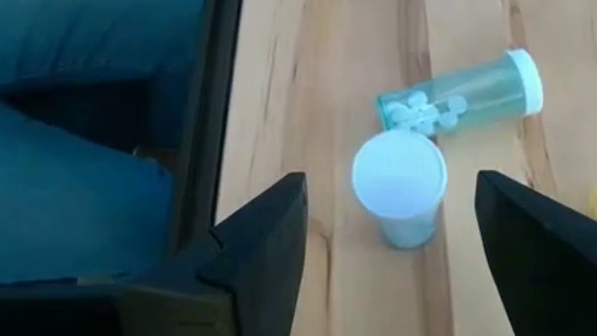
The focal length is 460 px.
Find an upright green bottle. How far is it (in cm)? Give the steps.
Location: (399, 186)
Edges: (352, 176), (441, 199)
Size in pixels = sqrt((441 - 352)^2 + (199 - 176)^2) = 92 px
True size ≈ 2.5 cm
Distance from the camera = focal length * true size / size in pixels = 460 * 2.5 / 92 = 12.5 cm
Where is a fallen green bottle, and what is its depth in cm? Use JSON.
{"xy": [462, 92], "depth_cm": 18.6}
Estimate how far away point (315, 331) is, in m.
0.167
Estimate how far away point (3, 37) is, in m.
0.535
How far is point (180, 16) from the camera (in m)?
0.573
